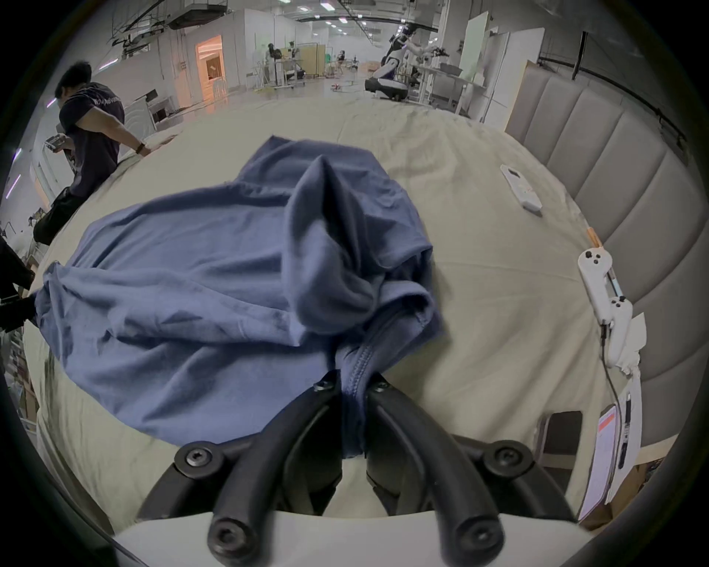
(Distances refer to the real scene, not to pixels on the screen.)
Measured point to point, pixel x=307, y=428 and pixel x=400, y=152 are 14.4 in apart.
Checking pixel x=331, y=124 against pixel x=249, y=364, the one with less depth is pixel x=249, y=364.
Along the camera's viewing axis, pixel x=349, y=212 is 4.9 in out.
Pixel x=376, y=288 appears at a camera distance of 5.2 in.
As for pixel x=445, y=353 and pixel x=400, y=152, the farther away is pixel x=400, y=152.
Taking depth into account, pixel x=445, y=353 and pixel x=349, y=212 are 4.7 in apart.
